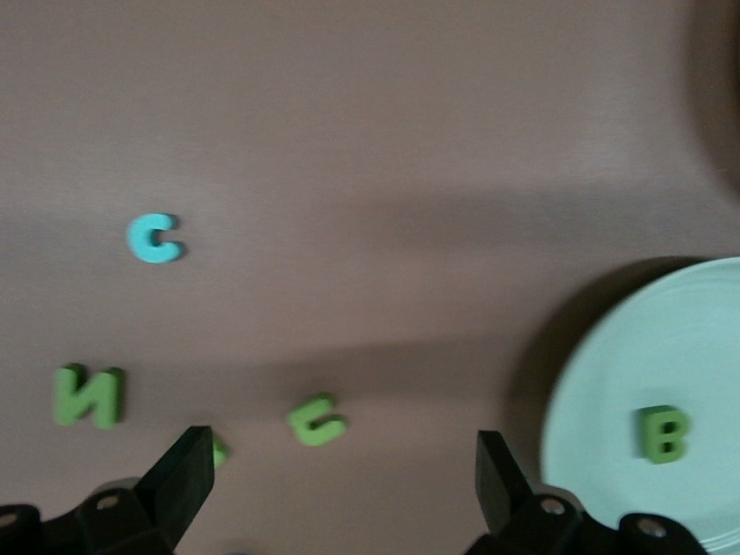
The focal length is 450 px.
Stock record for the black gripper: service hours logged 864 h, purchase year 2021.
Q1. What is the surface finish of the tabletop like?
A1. It is a plain, mostly smooth brownish-grey surface with a slight sheen and soft shadows across it.

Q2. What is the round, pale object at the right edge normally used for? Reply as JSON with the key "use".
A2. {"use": "serving or holding food"}

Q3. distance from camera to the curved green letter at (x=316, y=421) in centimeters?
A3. The camera is 24.8 centimetres from the curved green letter at (x=316, y=421).

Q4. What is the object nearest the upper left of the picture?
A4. A blue letter C

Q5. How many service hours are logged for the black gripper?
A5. The black gripper has 864 h of service logged.

